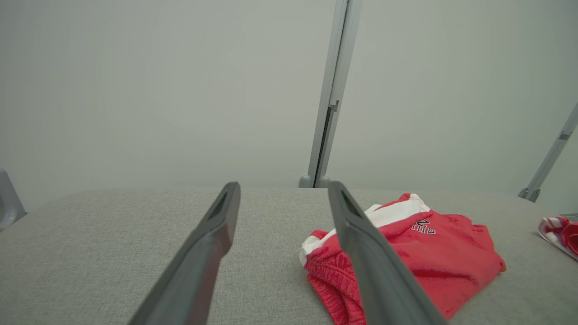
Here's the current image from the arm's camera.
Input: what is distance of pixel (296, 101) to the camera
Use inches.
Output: 26 in
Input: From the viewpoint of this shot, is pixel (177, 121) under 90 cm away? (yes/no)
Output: Yes
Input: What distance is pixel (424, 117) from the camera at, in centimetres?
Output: 75 cm
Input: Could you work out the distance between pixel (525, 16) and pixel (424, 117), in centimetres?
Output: 42 cm
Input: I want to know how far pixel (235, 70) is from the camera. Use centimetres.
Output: 60 cm
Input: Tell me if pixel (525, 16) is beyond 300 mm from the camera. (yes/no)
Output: Yes
